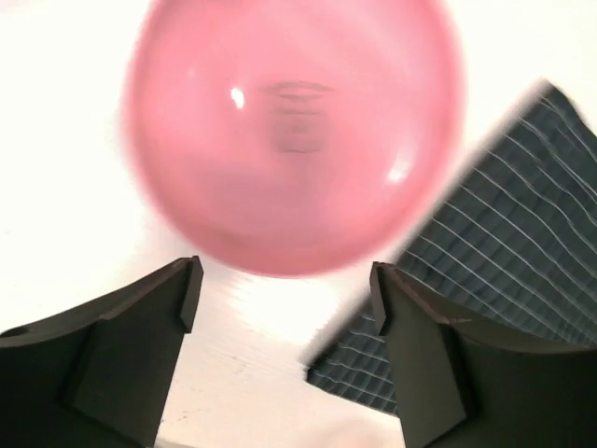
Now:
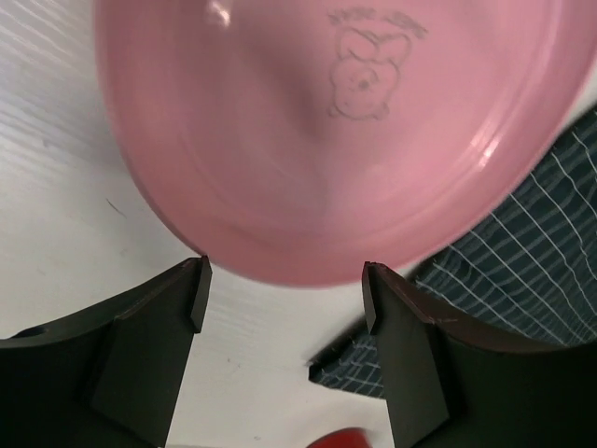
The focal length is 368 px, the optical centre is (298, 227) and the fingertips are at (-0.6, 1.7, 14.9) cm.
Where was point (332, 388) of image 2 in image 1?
[328, 391]
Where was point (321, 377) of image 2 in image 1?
[316, 379]
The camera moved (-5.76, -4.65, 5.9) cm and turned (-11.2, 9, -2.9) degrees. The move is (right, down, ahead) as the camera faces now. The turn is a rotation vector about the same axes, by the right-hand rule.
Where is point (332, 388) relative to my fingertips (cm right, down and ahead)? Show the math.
Match in image 1: (328, 391)
Lens distortion: small
With the camera's turn undone = (328, 391) rotated by (11.2, -9, 2.9) degrees = (264, 311)
Disparity in y = 311 - 388 = -77 px
Pixels from centre = 311 - 227 = 84 px
Depth = (focal length * move down - pixels from centre * move ahead) / disparity = (368 * (-4.65) - 84 * 5.9) / (-77) = (-1711.2 - 495.6) / (-77) = -2206.8 / (-77) = 28.7 cm
Right of the camera ≈ 2.7 cm
Down from the camera ≈ 12.7 cm
From the fingertips = (right, down, depth) - fingertips = (2.7, 12.7, 28.7) - (-0.6, 1.7, 14.9) = (3.3, 11.0, 13.8) cm
Would the fingertips close on that exact spot? no
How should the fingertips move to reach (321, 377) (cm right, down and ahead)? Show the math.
Match in image 1: (316, 379)
Lens distortion: small
With the camera's turn undone = (316, 379) rotated by (11.2, -9, 2.9) degrees = (253, 300)
Disparity in y = 300 - 377 = -77 px
Pixels from centre = 300 - 227 = 73 px
Depth = (focal length * move down - pixels from centre * move ahead) / disparity = (368 * (-4.65) - 73 * 5.9) / (-77) = (-1711.2 - 430.7) / (-77) = -2141.9 / (-77) = 27.8 cm
Right of the camera = (x - centre x) * depth / focal length = (321 - 298) * 27.8 / 368 = 1.7 cm
Down from the camera = (y - centre y) * depth / focal length = (377 - 227) * 27.8 / 368 = 11.3 cm
From the fingertips = (right, down, depth) - fingertips = (1.7, 11.3, 27.8) - (-0.6, 1.7, 14.9) = (2.3, 9.6, 12.9) cm
Would the fingertips close on that exact spot? no
